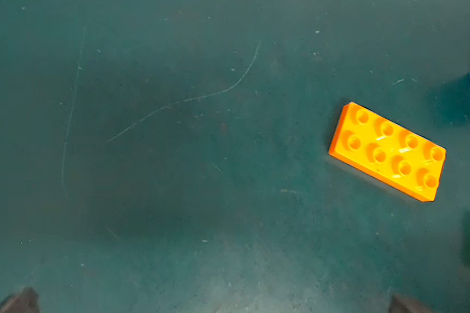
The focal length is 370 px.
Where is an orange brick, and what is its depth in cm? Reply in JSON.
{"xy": [373, 144], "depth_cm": 21.5}
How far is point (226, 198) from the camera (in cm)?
20.5
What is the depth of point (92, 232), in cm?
19.3
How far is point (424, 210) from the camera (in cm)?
21.6
